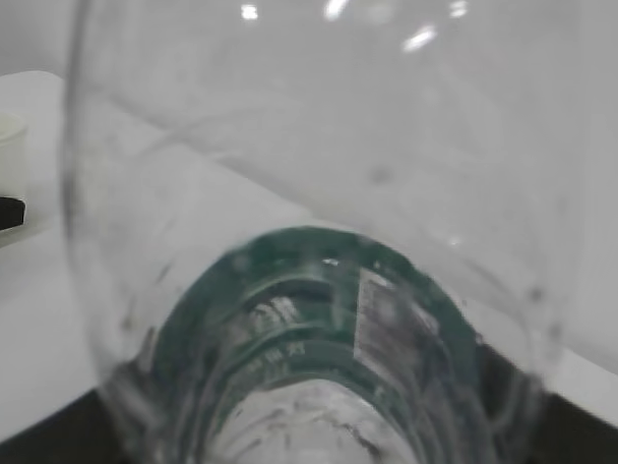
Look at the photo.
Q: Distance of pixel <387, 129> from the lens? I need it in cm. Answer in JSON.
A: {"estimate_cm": 43.5}
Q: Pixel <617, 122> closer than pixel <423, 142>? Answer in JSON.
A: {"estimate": true}
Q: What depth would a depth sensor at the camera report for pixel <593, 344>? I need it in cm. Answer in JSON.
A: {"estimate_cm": 41.1}
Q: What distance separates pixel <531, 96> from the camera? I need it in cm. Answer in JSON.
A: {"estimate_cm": 35.5}
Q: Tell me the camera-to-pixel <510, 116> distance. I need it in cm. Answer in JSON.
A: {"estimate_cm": 37.1}
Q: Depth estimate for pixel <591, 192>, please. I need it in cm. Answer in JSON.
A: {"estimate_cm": 35.9}
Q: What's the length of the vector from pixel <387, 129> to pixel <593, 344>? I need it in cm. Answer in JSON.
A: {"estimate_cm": 24.4}
